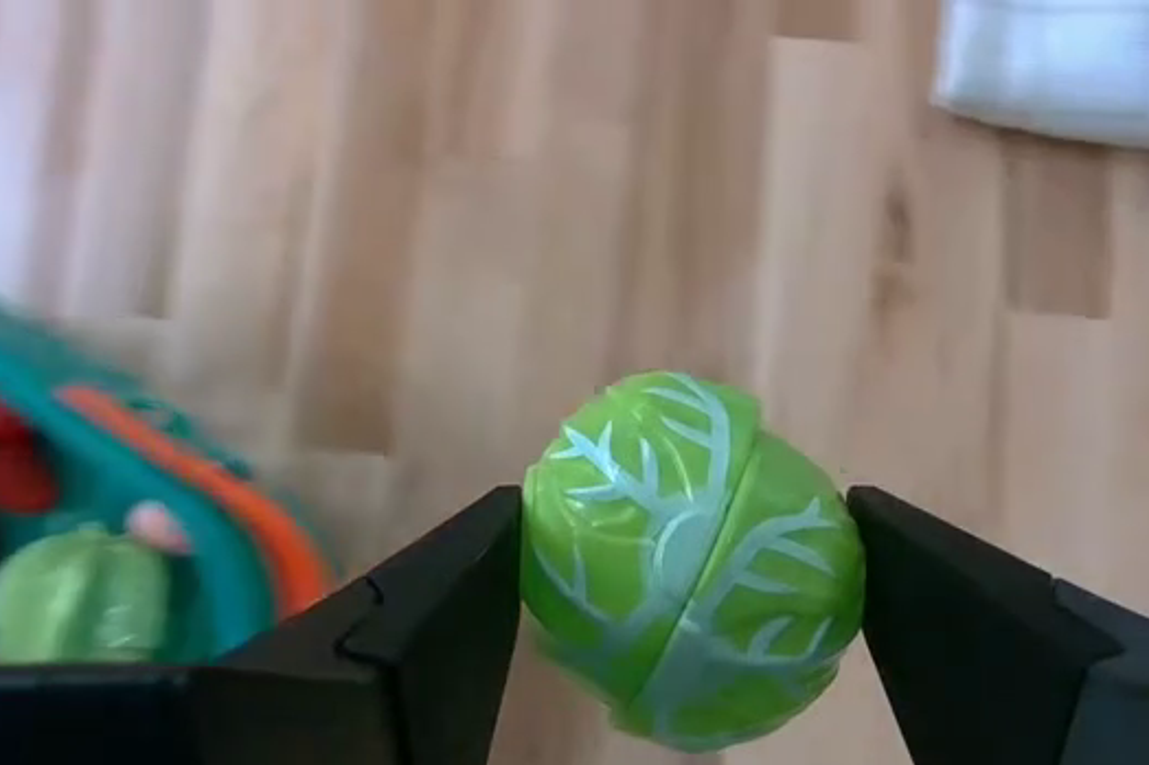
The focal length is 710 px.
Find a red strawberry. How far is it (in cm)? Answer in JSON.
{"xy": [7, 478], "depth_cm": 24.8}
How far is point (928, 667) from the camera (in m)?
0.081
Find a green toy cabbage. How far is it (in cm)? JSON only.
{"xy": [696, 549], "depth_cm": 8.7}
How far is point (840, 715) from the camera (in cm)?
25.6
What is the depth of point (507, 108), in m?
0.278
